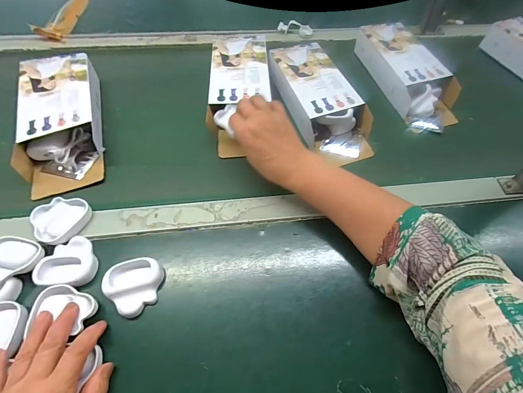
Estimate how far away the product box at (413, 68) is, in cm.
54.9
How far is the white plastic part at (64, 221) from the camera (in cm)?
38.8
